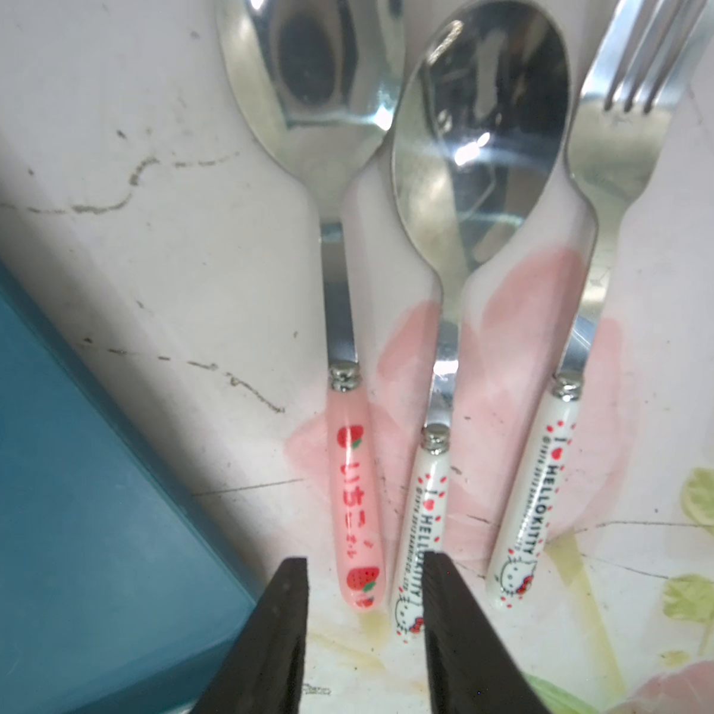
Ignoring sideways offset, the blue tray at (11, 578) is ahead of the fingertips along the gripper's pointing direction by 2.1 cm.
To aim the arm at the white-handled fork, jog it 6.5 cm to the right and 10.6 cm up.
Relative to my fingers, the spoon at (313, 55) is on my left.
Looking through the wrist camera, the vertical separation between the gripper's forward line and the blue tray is 3.2 cm down.
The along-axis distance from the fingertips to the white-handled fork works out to 4.6 cm.
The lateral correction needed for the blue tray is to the left.
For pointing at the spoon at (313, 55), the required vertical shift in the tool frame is up.
